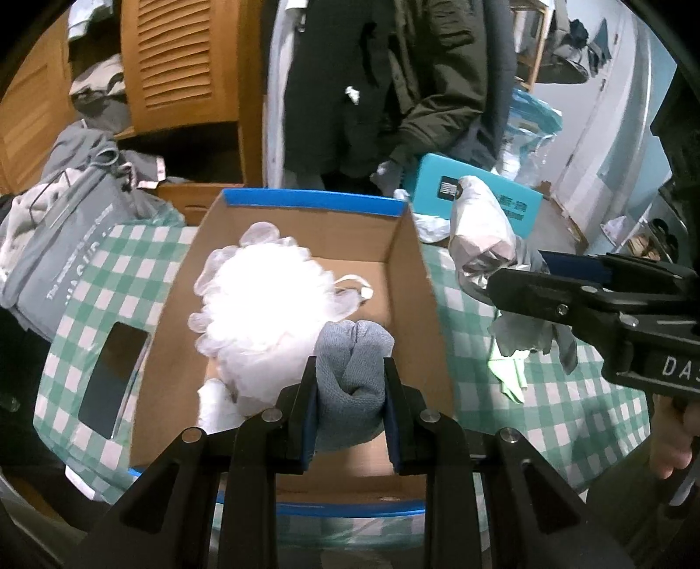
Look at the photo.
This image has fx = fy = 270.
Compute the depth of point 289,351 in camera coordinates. 0.196 meters.
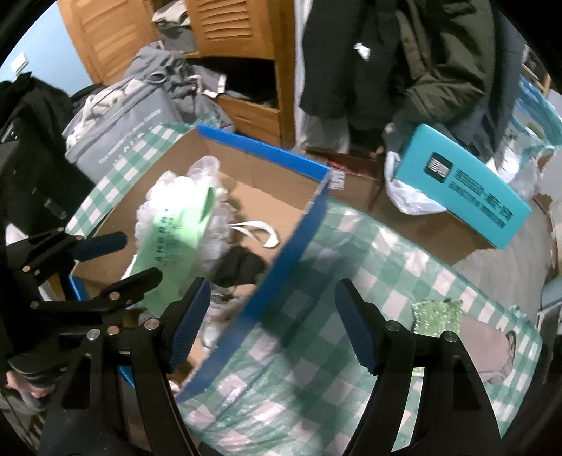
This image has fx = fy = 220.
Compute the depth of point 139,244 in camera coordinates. 0.229 meters.
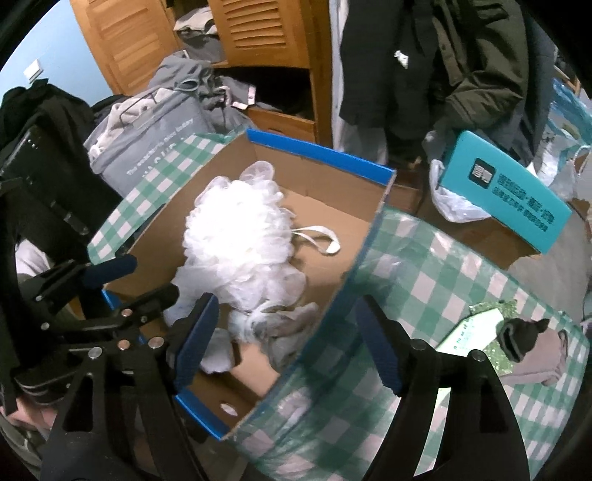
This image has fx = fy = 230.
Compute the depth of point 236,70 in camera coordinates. 0.797 meters.
